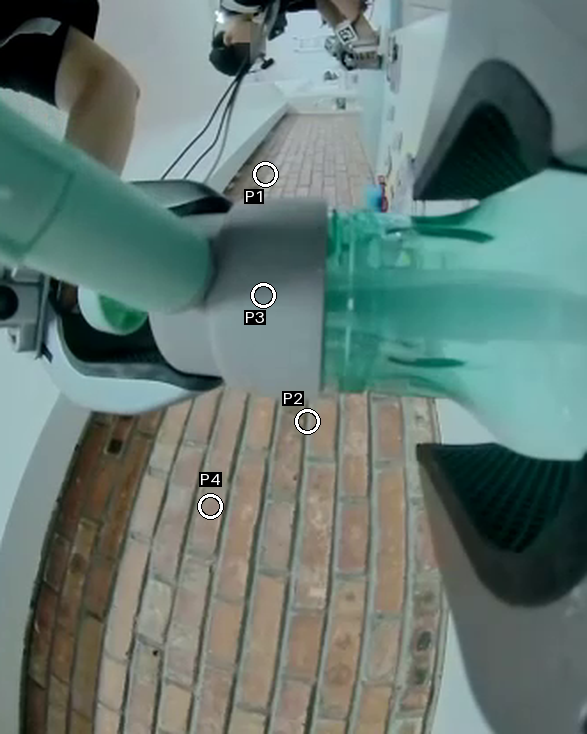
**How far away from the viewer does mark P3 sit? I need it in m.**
0.065

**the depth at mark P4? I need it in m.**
0.440

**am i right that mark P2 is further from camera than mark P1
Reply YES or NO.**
NO

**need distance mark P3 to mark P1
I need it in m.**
1.406

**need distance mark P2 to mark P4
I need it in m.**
0.228

